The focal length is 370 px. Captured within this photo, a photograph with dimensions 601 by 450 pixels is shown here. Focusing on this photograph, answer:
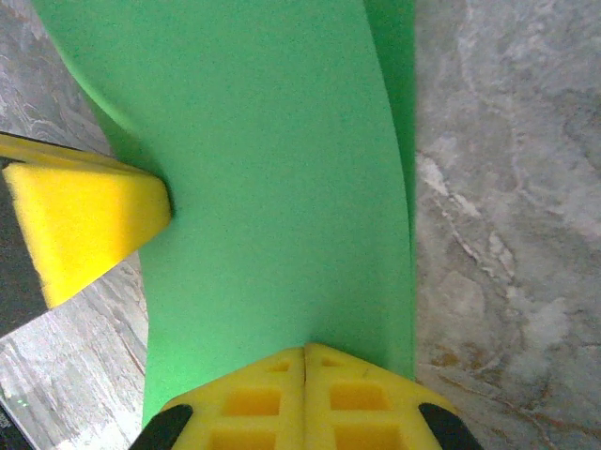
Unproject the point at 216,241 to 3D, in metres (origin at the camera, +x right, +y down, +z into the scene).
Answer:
(-0.024, 0.004, 0.102)

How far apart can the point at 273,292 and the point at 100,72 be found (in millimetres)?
90

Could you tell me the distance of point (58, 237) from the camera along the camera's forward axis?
0.085 meters

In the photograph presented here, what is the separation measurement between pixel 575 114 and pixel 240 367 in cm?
10.1

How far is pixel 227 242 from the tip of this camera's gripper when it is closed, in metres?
0.038

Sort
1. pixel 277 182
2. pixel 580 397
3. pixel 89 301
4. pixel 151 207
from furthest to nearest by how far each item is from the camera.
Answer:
pixel 89 301 → pixel 151 207 → pixel 277 182 → pixel 580 397

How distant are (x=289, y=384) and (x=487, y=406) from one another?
3.9cm

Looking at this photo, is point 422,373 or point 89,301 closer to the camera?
point 422,373

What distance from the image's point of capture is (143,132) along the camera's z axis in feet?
0.358

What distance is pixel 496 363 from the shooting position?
0.222 ft

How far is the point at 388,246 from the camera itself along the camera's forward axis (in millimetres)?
73

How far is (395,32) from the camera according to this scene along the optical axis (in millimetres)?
63

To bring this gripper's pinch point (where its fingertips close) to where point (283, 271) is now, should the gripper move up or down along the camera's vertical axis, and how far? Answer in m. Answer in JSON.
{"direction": "up", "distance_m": 0.024}

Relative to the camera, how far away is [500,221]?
6.2 centimetres

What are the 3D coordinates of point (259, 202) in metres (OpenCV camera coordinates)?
(-0.010, -0.005, 0.089)

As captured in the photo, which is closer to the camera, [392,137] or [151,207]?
[392,137]

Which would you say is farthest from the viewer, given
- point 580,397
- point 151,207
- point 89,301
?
point 89,301

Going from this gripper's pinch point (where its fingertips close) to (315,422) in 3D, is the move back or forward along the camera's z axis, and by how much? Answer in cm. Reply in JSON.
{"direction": "back", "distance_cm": 3.5}

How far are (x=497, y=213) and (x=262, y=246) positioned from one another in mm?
53

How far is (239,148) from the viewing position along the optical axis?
89 millimetres

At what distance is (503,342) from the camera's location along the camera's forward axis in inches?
2.59

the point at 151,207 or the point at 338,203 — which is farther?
the point at 151,207

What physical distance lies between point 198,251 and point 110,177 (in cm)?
3.1

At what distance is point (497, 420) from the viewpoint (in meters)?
0.070

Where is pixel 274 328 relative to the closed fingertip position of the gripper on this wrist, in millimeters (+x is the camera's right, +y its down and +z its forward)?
(-8, -8, 4)

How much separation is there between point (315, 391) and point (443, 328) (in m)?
0.028

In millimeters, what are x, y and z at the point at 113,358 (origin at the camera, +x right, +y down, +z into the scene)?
(-87, 61, 167)
